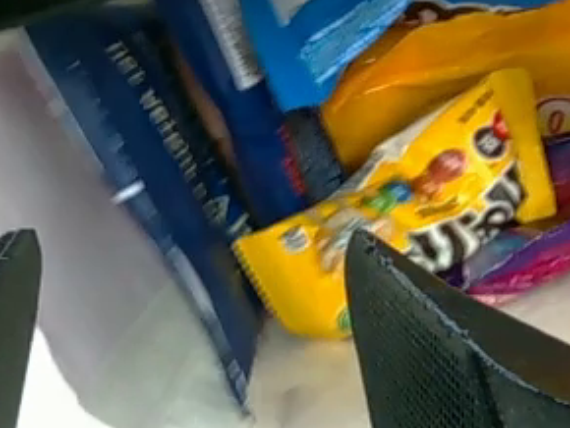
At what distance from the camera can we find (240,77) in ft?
0.879

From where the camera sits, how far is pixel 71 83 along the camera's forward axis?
0.209 m

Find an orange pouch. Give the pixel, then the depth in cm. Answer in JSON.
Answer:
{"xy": [535, 63], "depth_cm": 28.2}

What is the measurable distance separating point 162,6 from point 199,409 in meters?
0.133

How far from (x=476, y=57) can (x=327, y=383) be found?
125 mm

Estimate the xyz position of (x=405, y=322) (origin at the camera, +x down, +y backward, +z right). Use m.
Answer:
(0.015, -0.113, 0.017)

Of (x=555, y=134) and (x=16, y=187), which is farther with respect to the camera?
(x=555, y=134)

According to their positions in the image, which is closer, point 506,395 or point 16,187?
point 506,395

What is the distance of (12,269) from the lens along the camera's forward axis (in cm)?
12.7

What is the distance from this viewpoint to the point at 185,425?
0.238m

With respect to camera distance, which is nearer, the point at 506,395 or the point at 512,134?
the point at 506,395

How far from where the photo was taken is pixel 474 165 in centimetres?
28.1

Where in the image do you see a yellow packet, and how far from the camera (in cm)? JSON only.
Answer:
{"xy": [417, 199], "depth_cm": 27.7}

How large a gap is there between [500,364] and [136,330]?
0.177 m

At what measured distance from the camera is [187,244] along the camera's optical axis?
237 millimetres

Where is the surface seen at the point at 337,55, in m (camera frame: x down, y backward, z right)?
(-0.054, -0.261, 0.017)

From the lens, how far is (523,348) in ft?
0.305

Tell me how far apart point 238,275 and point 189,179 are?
0.129 ft

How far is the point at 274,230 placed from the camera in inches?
10.46
